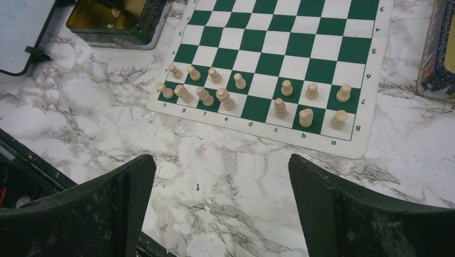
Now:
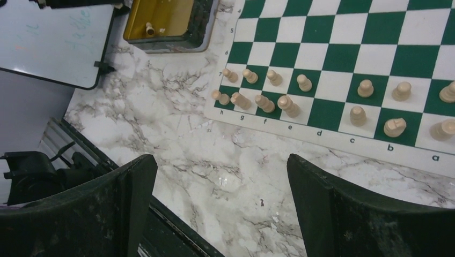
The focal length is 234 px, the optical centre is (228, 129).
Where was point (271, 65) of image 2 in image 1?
[213, 66]
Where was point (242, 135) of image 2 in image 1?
[182, 126]
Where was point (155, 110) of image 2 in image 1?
[95, 102]
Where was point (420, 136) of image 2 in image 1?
[324, 126]
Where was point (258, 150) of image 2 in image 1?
[196, 139]
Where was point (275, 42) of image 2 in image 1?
[218, 47]
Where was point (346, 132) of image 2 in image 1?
[272, 123]
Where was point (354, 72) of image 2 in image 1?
[279, 76]
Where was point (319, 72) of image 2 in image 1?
[252, 74]
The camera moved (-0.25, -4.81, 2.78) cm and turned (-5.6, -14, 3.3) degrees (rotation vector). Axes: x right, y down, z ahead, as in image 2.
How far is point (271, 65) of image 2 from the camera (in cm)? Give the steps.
Same point in image 1: (213, 66)
Lens distortion: small
Without the rotation = (213, 66) rotated by (5.6, 14, -3.3) degrees = (267, 39)
Parallax in y = 39 − 65 = -26 px
Pixels from centre = 39 − 129 = -90 px
Depth = (focal length × move down − pixels from centre × move ahead) / parallax = (234 × (-4.81) − (-90) × 2.78) / (-26) = (-1125.54 − (-250.2)) / (-26) = -875.34 / (-26) = 33.7 cm
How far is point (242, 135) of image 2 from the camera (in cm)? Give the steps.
Same point in image 1: (182, 126)
Lens distortion: small
Without the rotation = (182, 126) rotated by (5.6, 14, -3.3) degrees = (239, 104)
Parallax in y = 104 − 135 = -31 px
Pixels from centre = 104 − 129 = -25 px
Depth = (focal length × move down − pixels from centre × move ahead) / parallax = (234 × (-4.81) − (-25) × 2.78) / (-31) = (-1125.54 − (-69.5)) / (-31) = -1056.04 / (-31) = 34.1 cm
